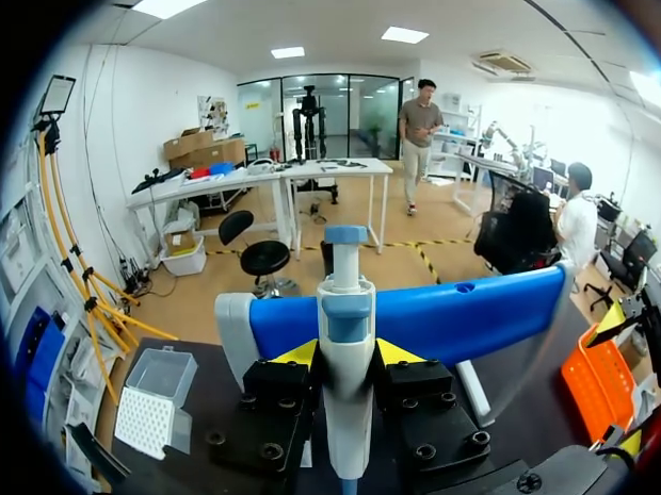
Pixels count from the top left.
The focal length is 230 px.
| spatial distance the spot at (x=458, y=310) to the spot at (x=512, y=128) (meters) | 5.98 |
| distance from camera to the spot at (x=512, y=128) (meters) | 3.42 |
| viewer distance to the spot at (x=470, y=122) (meters) | 3.45 |
| camera range to the spot at (x=488, y=317) (meters) | 0.13 |
